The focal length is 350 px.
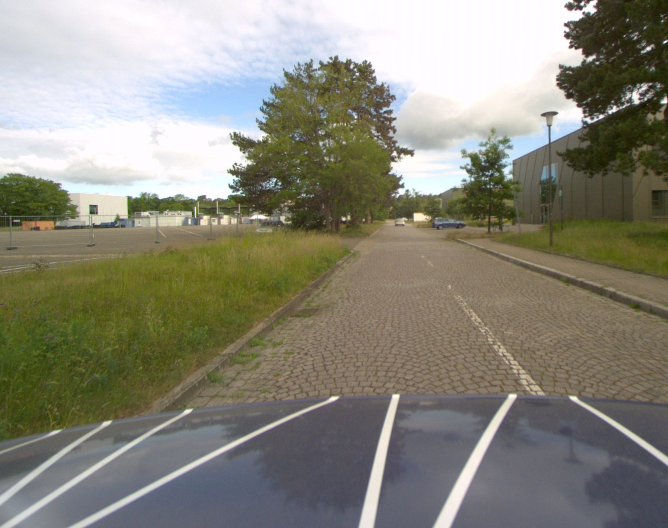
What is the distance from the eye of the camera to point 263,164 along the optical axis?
30986 mm

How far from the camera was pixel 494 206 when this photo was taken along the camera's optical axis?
70.2ft

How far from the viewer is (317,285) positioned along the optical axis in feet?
30.1

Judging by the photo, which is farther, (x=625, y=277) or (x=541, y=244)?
(x=541, y=244)

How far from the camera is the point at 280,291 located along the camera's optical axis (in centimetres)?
735

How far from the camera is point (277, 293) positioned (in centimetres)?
702

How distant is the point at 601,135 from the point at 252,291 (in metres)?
14.4

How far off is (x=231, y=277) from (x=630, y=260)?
1040cm

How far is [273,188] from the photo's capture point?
3652 cm

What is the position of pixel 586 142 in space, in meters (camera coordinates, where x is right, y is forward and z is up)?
(13.15, 15.37, 6.21)

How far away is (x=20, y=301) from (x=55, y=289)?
107 cm

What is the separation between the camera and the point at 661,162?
33.1 ft

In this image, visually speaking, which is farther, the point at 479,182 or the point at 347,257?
the point at 479,182

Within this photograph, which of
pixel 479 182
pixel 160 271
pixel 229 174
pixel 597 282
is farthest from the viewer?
pixel 229 174

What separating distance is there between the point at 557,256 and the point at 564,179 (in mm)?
29699

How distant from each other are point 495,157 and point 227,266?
20.7 meters

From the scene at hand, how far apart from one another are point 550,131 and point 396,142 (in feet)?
96.0

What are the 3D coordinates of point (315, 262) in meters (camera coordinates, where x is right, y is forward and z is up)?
(-0.44, 10.37, 0.06)

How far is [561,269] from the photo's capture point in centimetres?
898

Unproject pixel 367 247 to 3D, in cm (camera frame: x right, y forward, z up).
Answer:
(202, 1997, 95)

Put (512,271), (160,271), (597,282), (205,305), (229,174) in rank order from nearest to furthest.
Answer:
(205,305)
(597,282)
(160,271)
(512,271)
(229,174)

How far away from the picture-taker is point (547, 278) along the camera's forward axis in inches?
338

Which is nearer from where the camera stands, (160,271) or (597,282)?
(597,282)
